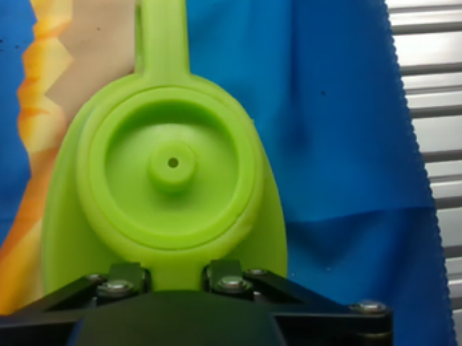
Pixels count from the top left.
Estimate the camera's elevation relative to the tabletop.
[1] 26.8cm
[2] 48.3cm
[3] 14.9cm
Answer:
2
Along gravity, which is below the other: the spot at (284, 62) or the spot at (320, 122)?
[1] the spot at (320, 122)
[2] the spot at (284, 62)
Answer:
1
